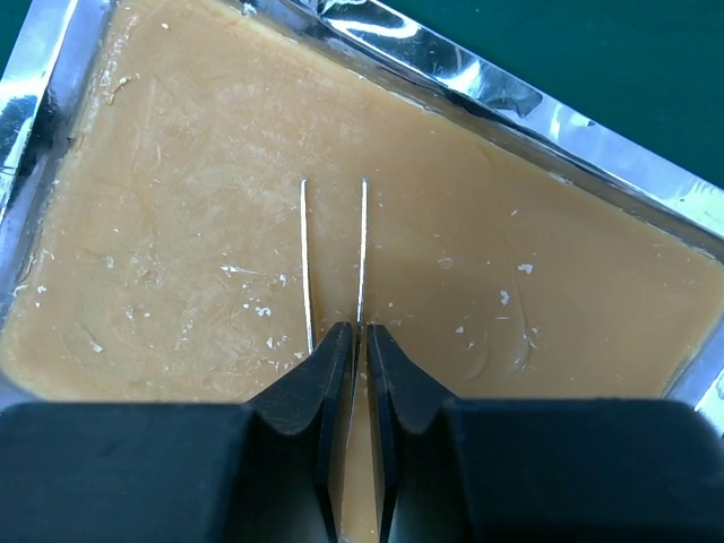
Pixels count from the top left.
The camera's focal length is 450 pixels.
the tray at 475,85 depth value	5.3 inches
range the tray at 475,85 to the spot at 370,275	2.7 inches
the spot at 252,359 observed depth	6.1 inches
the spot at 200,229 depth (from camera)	5.8 inches
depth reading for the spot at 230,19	5.4 inches
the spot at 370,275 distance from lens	5.9 inches
